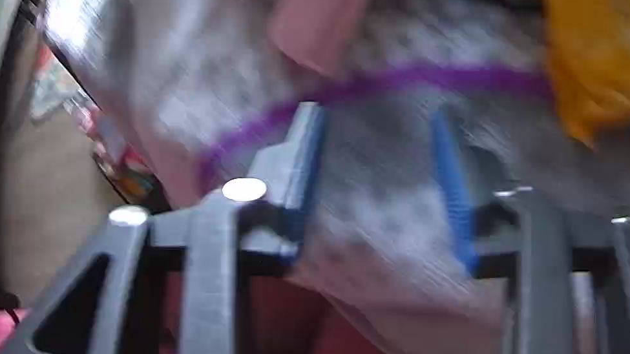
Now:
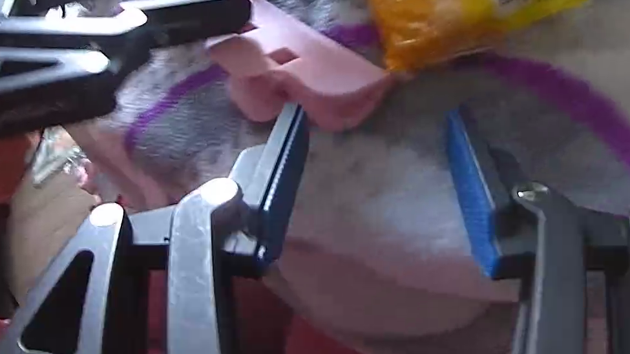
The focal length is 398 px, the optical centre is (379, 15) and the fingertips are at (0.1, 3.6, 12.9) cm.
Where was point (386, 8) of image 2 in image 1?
[581, 65]
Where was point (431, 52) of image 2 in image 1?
[619, 122]
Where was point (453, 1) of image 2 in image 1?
out of view
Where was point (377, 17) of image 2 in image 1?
[556, 69]
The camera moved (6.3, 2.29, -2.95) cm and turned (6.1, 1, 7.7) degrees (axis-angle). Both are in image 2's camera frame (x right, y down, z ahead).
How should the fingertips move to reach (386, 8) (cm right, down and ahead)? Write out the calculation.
In image 1: (581, 65)
Lens distortion: too large to triangulate
Depth by eye ≈ 14.6 cm
Right of the camera = (x - centre x) × depth / focal length = (386 - 379) × 14.6 / 398 = 0.3 cm
Down from the camera = (y - centre y) × depth / focal length = (8 - 15) × 14.6 / 398 = -0.3 cm
From the fingertips = (right, down, depth) - fingertips = (0.3, -0.3, 14.6) - (0.1, 3.6, 12.9) = (0.2, -3.9, 1.7) cm
Between the fingers? no
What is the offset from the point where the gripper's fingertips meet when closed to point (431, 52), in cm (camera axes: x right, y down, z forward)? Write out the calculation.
In image 1: (619, 122)
Lens distortion: too large to triangulate
Depth by eye ≈ 13.6 cm
Right of the camera = (x - centre x) × depth / focal length = (431 - 379) × 13.6 / 398 = 1.8 cm
Down from the camera = (y - centre y) × depth / focal length = (52 - 15) × 13.6 / 398 = 1.3 cm
From the fingertips = (right, down, depth) - fingertips = (1.8, 1.3, 13.6) - (0.1, 3.6, 12.9) = (1.7, -2.3, 0.7) cm
Between the fingers? no
